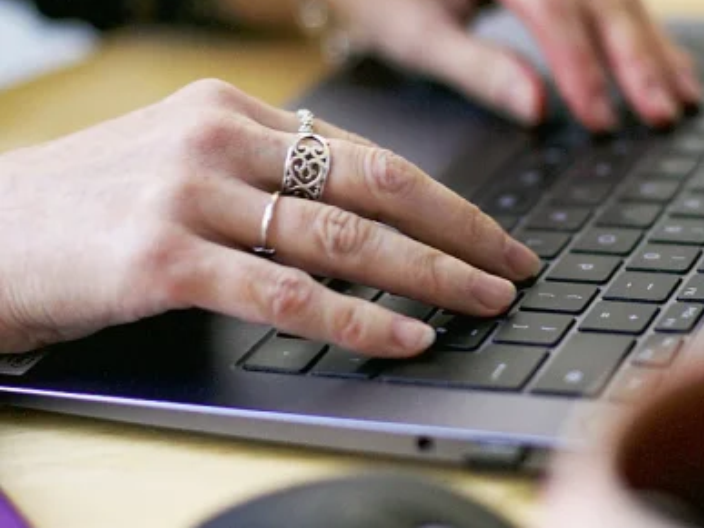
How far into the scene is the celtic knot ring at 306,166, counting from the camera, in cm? It's about 45.2 cm away.
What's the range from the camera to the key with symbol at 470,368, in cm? 40.8 cm, roughly.
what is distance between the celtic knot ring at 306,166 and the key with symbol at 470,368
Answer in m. Roughly 0.071 m.
